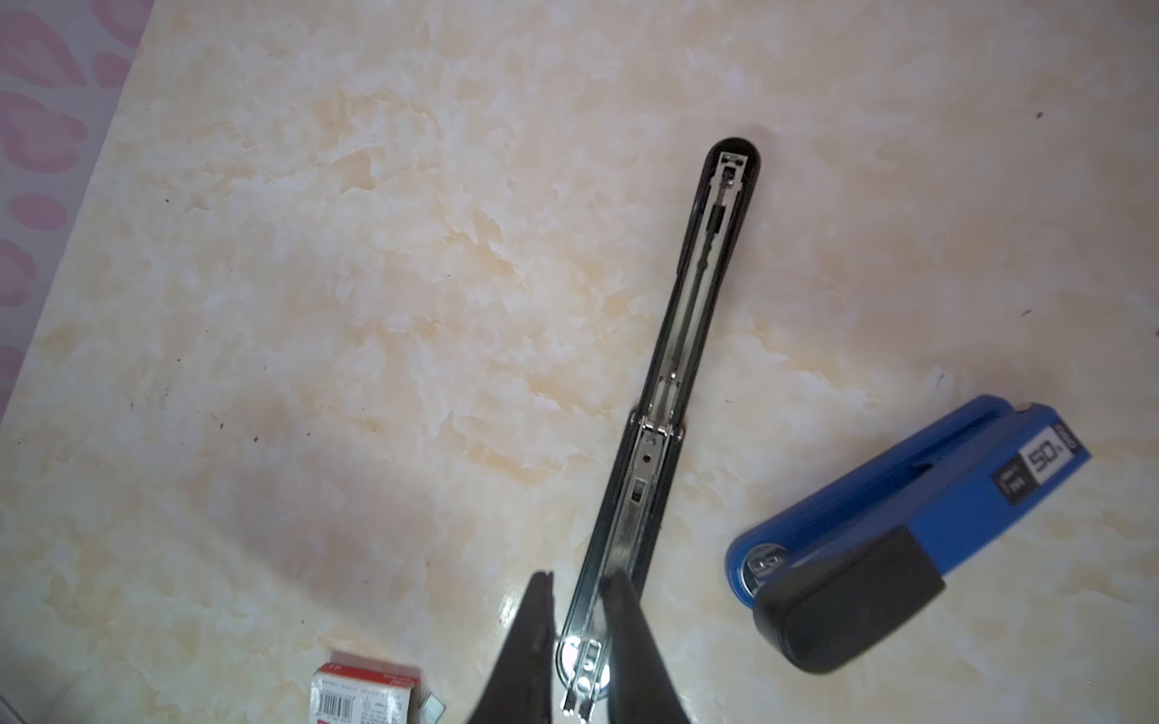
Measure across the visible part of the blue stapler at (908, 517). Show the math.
Real span: about 5.8 cm
Edge pixels: (873, 459), (943, 575)
Span in the image = sqrt((943 - 873)^2 + (575 - 459)^2) = 135 px
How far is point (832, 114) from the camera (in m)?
0.221
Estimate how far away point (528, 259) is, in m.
0.256
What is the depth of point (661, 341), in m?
0.210
